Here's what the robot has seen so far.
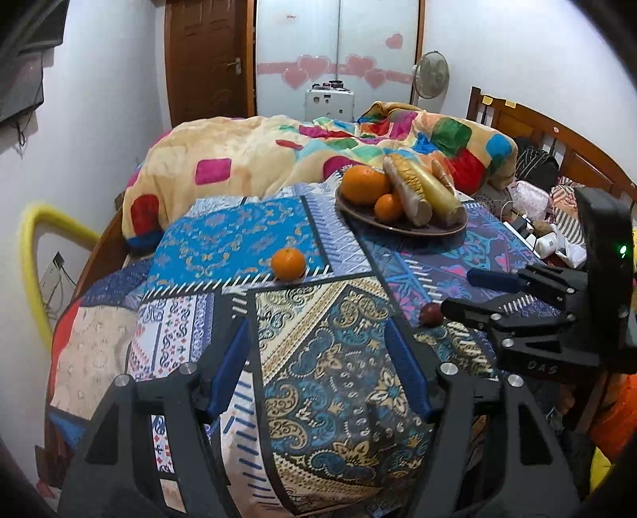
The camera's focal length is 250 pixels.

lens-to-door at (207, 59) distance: 1691 mm.
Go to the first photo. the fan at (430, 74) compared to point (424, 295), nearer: Point (424, 295).
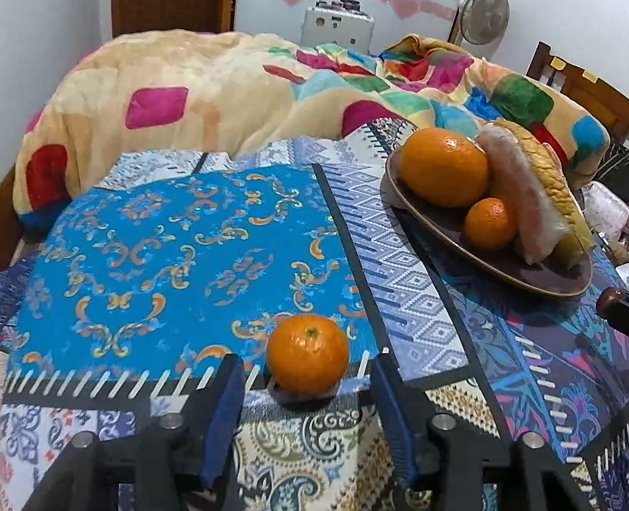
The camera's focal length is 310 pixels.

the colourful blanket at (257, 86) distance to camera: 418 mm.
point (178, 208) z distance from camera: 190 mm.
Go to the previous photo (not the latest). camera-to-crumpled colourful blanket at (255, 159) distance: 548 mm.
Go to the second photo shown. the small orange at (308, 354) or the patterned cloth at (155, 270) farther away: The patterned cloth.
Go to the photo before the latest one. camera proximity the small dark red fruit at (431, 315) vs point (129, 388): Point (129, 388).
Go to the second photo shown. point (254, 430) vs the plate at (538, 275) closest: Point (254, 430).
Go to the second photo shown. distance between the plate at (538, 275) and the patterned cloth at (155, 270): 246 mm.
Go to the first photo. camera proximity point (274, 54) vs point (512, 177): Point (512, 177).
